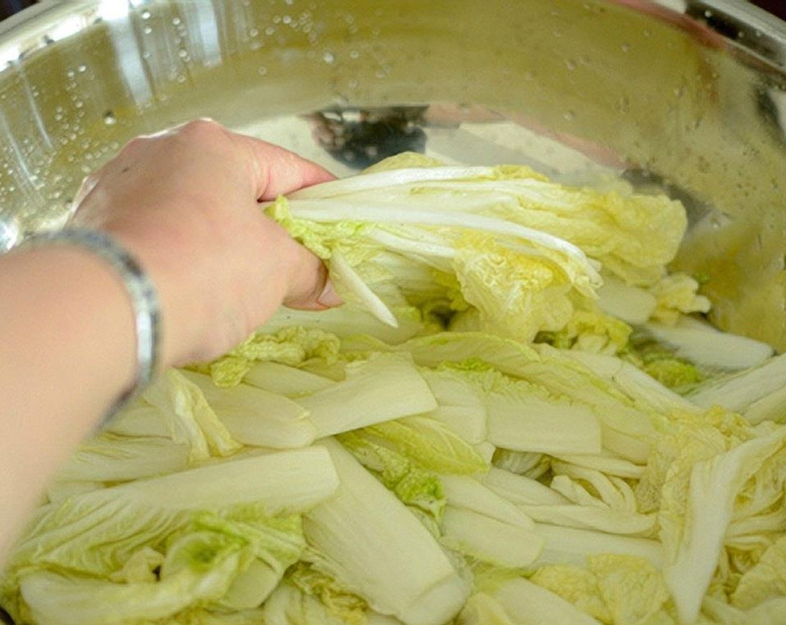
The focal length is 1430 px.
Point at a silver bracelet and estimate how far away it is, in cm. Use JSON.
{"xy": [134, 290], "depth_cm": 51.2}
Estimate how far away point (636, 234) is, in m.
0.761
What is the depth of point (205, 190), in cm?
58.3
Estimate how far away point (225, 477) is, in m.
0.648
